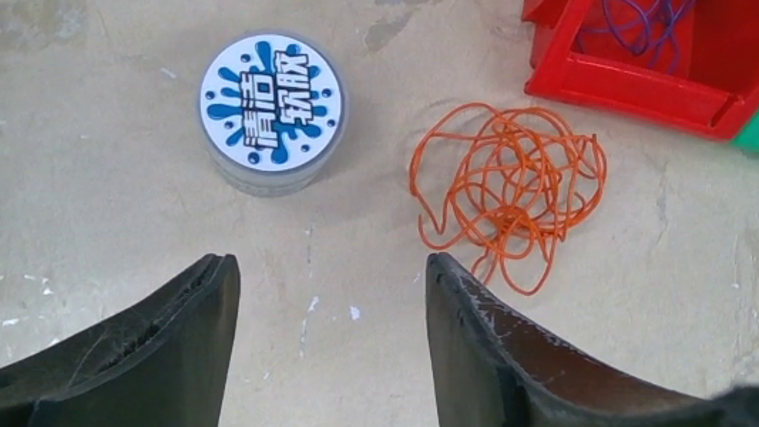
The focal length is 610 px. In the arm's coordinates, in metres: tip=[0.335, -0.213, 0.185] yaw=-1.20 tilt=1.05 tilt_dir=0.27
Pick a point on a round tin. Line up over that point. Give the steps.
Round tin: pixel (271, 94)
Where the gripper would land: (290, 280)
Offset right in the picture ≈ -0.013 m
Offset up in the picture ≈ 0.075 m
Picture right, in the arm's axes = (cos(yaw), sin(yaw)) = (cos(-1.20), sin(-1.20)) = (0.362, -0.932)
Picture up, in the arm's axes = (-sin(yaw), cos(yaw)) = (0.932, 0.362)
Move = offset right * picture right + offset up * picture up = -0.013 * (0.362, -0.932) + 0.075 * (0.932, 0.362) = (0.065, 0.039) m
Goal = tip + move = (0.335, -0.213) + (0.065, 0.039) = (0.400, -0.174) m
Length of the move = sqrt(0.065^2 + 0.039^2) = 0.076 m
Lined up to begin with (within 0.02 m)? 0.076 >= 0.02, so no
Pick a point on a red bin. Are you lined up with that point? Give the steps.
Red bin: pixel (745, 30)
Where the gripper would land: (290, 280)
Offset right in the picture ≈ 0.237 m
Offset up in the picture ≈ 0.131 m
Picture right, in the arm's axes = (cos(yaw), sin(yaw)) = (cos(-1.20), sin(-1.20)) = (0.362, -0.932)
Picture up, in the arm's axes = (-sin(yaw), cos(yaw)) = (0.932, 0.362)
Move = offset right * picture right + offset up * picture up = 0.237 * (0.362, -0.932) + 0.131 * (0.932, 0.362) = (0.208, -0.173) m
Goal = tip + move = (0.335, -0.213) + (0.208, -0.173) = (0.543, -0.386) m
Length of the move = sqrt(0.208^2 + (-0.173)^2) = 0.271 m
Lined up (within 0.02 m)? 0.271 >= 0.02, so no
